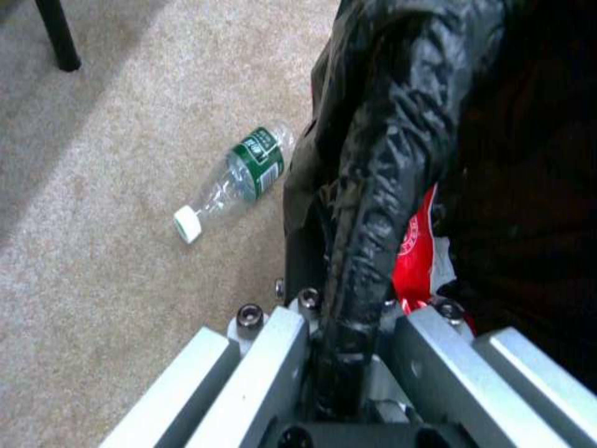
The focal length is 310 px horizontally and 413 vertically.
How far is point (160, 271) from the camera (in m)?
0.365
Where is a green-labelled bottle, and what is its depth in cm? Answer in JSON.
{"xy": [239, 177], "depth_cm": 38.6}
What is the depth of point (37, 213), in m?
0.344
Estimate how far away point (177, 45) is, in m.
0.493
